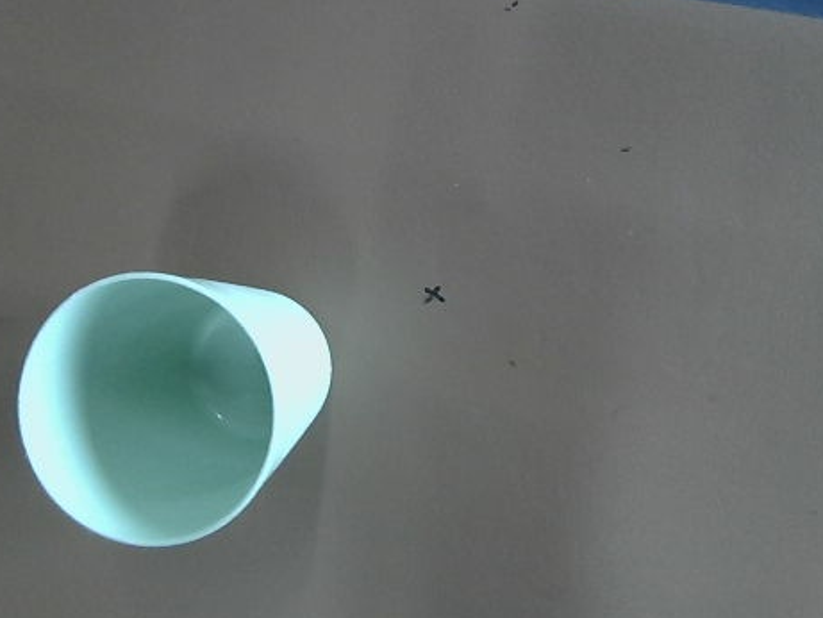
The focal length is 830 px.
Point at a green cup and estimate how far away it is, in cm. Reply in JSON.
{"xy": [172, 386], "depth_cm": 29.9}
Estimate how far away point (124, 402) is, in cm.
27.4
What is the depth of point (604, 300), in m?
0.290
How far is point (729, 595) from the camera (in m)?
0.287
